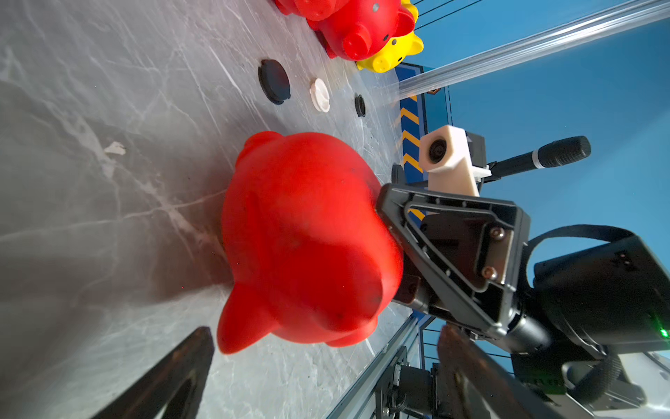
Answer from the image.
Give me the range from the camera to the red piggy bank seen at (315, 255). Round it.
10 centimetres
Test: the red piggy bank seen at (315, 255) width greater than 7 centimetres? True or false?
True
